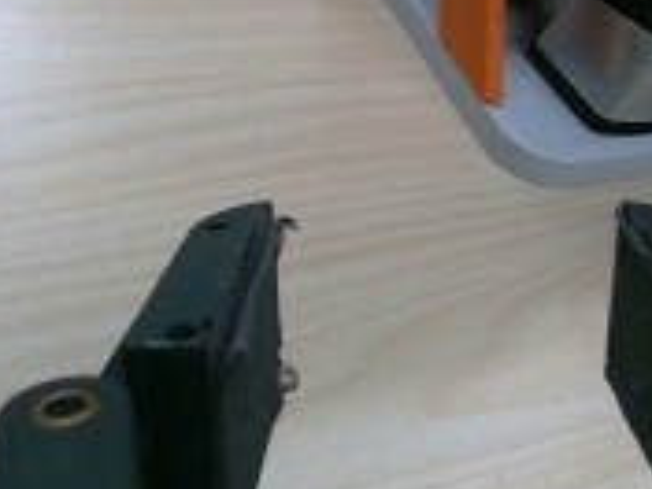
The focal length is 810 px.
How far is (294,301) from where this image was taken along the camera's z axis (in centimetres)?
21.7

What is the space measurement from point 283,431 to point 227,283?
117 mm

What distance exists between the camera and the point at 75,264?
21.0 centimetres

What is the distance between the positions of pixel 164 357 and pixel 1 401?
0.415 feet

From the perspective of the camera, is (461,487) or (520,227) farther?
(520,227)

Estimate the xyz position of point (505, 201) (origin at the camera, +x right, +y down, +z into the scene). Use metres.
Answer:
(0.060, -0.014, 0.264)

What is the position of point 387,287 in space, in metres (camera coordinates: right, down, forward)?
(0.018, 0.012, 0.229)

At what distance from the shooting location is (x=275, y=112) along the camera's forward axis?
266 millimetres

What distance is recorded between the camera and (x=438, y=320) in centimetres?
22.5

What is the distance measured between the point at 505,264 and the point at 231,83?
0.109 meters

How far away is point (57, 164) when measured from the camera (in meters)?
0.230

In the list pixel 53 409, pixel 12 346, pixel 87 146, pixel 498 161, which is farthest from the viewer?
pixel 498 161

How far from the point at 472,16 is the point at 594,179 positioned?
0.071m

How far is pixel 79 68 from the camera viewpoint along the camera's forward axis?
0.846 ft

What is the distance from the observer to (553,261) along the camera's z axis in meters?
0.251

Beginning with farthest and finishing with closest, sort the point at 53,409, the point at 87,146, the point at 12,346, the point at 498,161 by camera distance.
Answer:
the point at 498,161 → the point at 87,146 → the point at 12,346 → the point at 53,409

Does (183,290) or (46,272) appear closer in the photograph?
(183,290)

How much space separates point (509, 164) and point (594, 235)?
1.46 inches

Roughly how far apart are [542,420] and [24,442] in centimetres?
16.9

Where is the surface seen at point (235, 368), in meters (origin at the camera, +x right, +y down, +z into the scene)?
(-0.008, 0.012, 0.078)

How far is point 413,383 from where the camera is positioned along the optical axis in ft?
0.688

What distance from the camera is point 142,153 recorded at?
0.789 ft

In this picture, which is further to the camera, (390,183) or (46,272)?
(390,183)
